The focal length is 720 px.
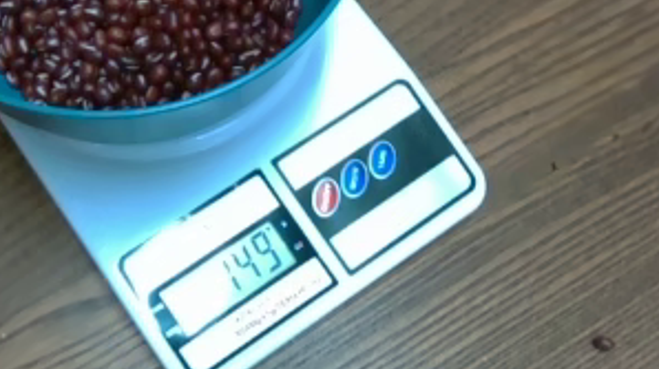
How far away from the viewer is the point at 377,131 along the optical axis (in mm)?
302

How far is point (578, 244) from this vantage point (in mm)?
320

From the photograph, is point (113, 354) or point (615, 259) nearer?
point (113, 354)

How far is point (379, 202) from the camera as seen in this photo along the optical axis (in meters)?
0.296

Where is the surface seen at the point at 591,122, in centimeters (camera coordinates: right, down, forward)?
(11.7, -2.7, 34.1)

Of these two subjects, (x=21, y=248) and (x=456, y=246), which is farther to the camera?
(x=456, y=246)

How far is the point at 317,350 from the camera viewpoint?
288 millimetres

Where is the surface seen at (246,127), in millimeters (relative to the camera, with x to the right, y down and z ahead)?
(-34, -23, 290)

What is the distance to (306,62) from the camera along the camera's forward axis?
0.304 metres

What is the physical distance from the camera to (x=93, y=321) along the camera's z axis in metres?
0.279

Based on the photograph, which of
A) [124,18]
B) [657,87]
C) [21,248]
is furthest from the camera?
[657,87]

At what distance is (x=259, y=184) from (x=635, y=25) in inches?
7.93

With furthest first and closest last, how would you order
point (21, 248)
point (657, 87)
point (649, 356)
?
point (657, 87) > point (649, 356) > point (21, 248)

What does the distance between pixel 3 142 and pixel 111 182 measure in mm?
61

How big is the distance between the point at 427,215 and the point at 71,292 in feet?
0.488

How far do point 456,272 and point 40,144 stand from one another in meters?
0.179

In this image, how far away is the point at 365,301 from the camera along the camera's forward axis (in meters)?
0.298

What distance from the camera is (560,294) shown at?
311 millimetres

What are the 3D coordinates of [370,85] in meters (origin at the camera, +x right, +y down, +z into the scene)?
(0.016, -0.041, 0.307)

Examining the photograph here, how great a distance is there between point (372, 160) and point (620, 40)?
0.470 feet

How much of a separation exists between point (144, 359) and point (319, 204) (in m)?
0.094

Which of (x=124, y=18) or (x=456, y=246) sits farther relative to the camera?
(x=456, y=246)

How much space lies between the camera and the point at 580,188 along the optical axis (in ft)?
1.080
